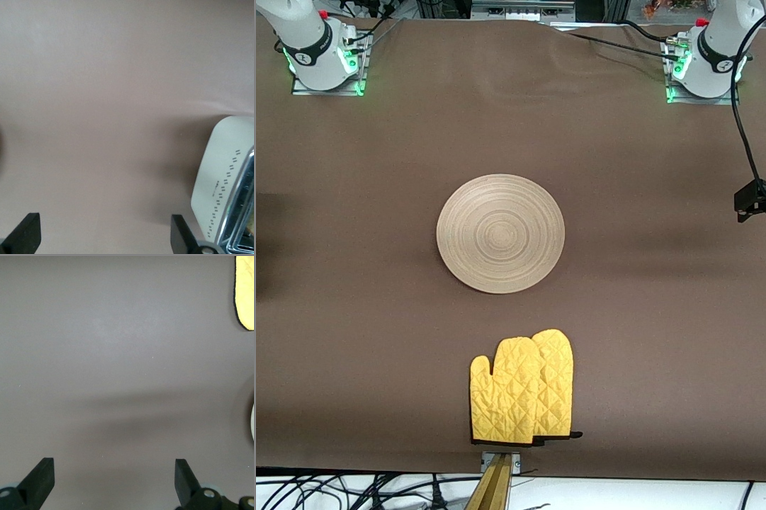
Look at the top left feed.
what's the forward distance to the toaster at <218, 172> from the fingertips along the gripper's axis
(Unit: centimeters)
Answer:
22.8 centimeters
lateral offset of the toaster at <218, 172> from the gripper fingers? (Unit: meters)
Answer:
Right 0.185 meters
